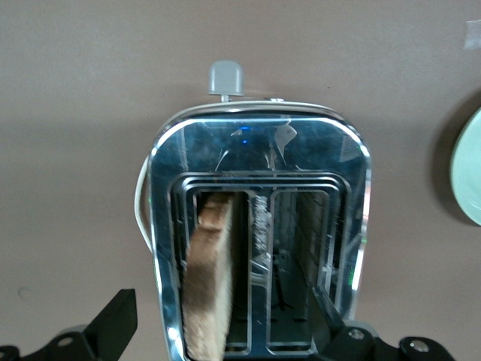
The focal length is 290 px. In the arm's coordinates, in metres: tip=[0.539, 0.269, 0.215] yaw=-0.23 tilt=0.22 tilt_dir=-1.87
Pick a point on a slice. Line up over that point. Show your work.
Slice: pixel (208, 286)
Spot straight below the gripper: (226, 274)
Error right in the image ≈ -0.009 m
Error up in the image ≈ 0.004 m
Image right, in the arm's axes = (cos(yaw), sin(yaw)) = (cos(-0.23), sin(-0.23)) = (0.974, -0.228)
Image up, in the arm's axes = (-sin(yaw), cos(yaw)) = (0.228, 0.974)
Move = error right × image right + error up × image up = -0.009 × (0.974, -0.228) + 0.004 × (0.228, 0.974) = (-0.008, 0.006) m
New position = tip + move = (0.539, 0.269) + (-0.008, 0.006) = (0.531, 0.275) m
Distance to move = √((-0.008)² + 0.006²) = 0.010 m
Already lined up (within 0.02 m)? 0.010 < 0.02, so yes
